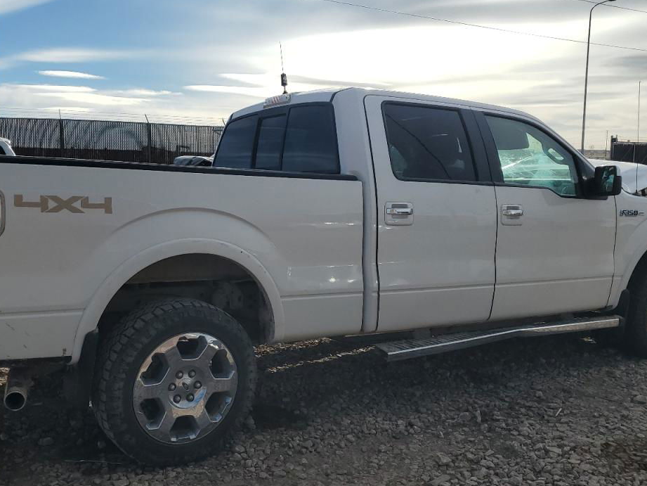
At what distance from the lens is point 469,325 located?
202 inches

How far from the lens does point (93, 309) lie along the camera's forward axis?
10.9 feet

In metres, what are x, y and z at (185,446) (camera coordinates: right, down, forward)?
(-0.72, 1.06, 3.61)

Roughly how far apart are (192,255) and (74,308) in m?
0.77

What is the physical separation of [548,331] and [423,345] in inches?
46.9

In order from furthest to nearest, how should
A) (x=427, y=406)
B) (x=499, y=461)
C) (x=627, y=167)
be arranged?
1. (x=627, y=167)
2. (x=427, y=406)
3. (x=499, y=461)

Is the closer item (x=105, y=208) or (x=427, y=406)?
(x=105, y=208)

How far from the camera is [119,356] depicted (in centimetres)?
340

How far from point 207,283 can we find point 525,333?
235 cm

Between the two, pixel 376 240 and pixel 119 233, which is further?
pixel 376 240

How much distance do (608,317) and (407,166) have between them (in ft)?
7.66

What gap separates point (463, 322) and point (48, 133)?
22.4 meters

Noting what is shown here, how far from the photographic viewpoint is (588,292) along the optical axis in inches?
219

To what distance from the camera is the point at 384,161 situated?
173 inches

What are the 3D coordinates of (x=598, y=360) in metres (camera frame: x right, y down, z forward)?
(2.28, 0.98, 6.04)

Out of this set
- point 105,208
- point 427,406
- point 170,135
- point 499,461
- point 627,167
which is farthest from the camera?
point 170,135

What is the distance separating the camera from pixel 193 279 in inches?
154

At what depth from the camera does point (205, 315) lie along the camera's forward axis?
3628mm

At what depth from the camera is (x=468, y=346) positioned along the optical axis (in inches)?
188

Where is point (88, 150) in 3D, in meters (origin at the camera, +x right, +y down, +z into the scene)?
(-8.37, -3.32, 24.90)

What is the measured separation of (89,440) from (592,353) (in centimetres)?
432

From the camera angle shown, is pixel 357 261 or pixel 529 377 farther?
pixel 529 377

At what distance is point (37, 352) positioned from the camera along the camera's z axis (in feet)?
10.6
